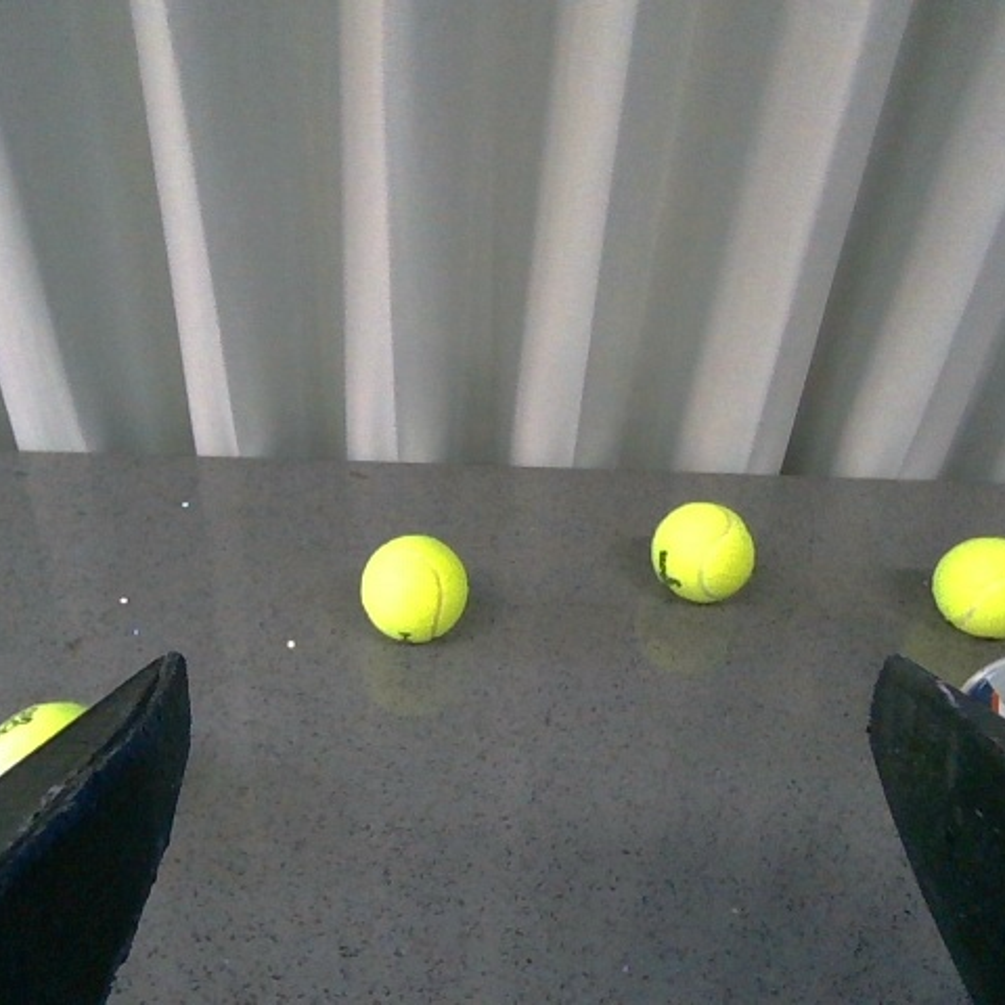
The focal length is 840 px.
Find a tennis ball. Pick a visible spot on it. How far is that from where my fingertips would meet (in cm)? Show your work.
Where the fingertips would meet: at (520, 691), depth ≈ 10.2 cm
Tennis ball: at (989, 585), depth ≈ 53.3 cm
Forward = object depth − fingertip depth = 53.3 − 10.2 = 43.1 cm
Right of the fingertips ≈ 34.0 cm
Down from the fingertips ≈ 2.4 cm
Distance = √(forward² + right² + down²) = √(43.1² + 34.0² + 2.4²) = 54.9 cm
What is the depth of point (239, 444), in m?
0.729
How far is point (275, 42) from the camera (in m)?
0.577
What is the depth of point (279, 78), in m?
0.591
